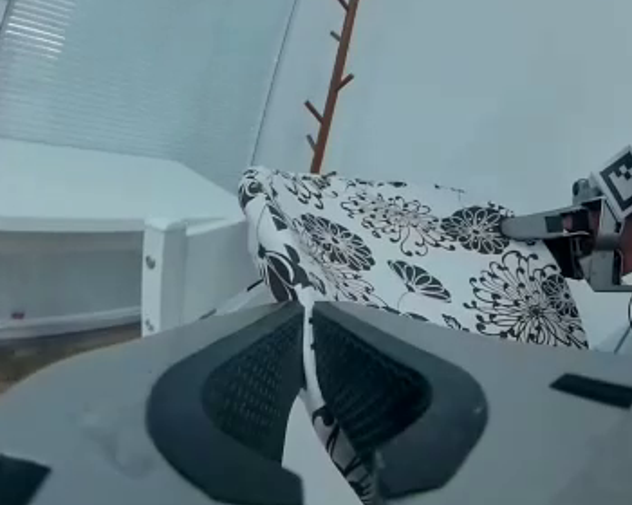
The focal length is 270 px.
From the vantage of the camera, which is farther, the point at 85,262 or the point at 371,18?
the point at 371,18

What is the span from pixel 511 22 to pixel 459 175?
2.009 feet

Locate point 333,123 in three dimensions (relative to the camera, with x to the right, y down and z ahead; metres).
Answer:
(0.088, -0.607, 1.190)

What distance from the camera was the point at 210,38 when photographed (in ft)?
2.65

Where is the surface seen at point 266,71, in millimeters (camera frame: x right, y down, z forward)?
(-234, -845, 1073)

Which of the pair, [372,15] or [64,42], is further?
[372,15]

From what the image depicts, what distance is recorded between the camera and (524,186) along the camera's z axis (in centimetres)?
80.5

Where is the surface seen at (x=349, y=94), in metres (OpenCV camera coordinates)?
(0.164, -0.712, 1.096)

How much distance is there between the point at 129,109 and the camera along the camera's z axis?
2.445 ft

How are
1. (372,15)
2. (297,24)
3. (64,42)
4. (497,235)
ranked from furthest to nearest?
(297,24), (372,15), (64,42), (497,235)

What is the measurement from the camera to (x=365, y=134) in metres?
1.11

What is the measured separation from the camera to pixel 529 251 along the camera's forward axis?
0.29 m

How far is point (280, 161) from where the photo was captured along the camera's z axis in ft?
4.54

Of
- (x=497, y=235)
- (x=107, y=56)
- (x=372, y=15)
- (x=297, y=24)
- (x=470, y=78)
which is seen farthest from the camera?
(x=297, y=24)

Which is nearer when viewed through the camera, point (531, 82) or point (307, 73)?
point (531, 82)

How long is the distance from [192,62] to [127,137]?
0.39m

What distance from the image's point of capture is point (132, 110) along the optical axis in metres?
0.76

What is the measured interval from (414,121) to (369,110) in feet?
0.70

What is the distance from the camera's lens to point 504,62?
698 millimetres

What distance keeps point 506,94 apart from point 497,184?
0.32 m

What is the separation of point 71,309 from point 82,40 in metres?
0.89

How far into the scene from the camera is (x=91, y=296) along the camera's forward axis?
78.6cm

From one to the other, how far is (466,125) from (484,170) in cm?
17.9
